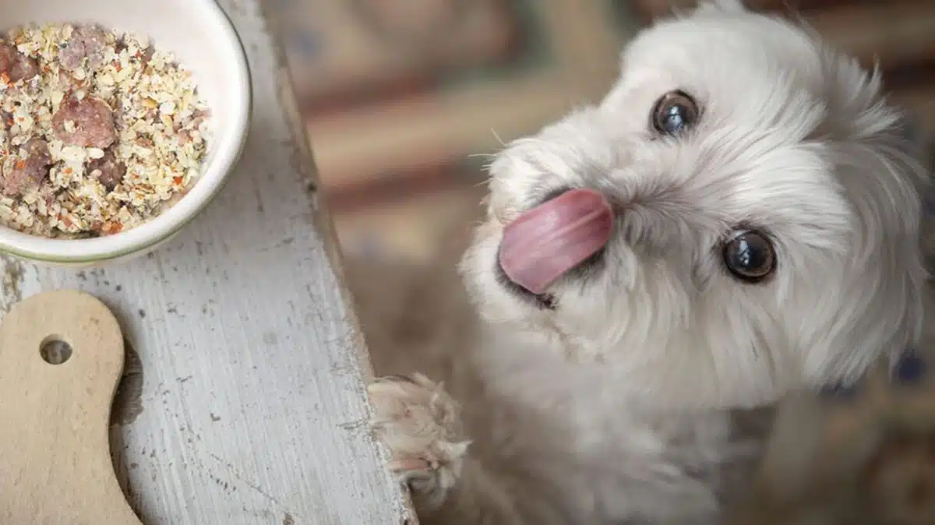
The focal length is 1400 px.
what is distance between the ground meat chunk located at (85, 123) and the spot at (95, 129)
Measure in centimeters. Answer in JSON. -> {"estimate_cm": 0.4}
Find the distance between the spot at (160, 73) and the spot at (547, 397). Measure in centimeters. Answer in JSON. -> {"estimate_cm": 21.2}
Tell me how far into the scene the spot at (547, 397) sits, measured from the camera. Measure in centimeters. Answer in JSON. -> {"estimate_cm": 57.5}
